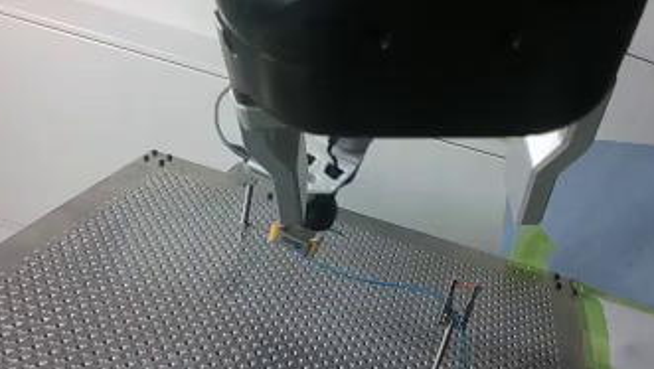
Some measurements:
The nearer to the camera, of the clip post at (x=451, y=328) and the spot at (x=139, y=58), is the clip post at (x=451, y=328).
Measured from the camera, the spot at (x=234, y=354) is 72.0cm away.
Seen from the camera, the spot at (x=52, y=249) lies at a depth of 83.6cm.
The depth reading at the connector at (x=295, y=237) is 77.6cm.
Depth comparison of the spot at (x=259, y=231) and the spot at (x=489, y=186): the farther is the spot at (x=489, y=186).
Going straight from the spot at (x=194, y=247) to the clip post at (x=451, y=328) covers 41.3cm.
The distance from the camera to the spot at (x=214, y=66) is 159.3cm.
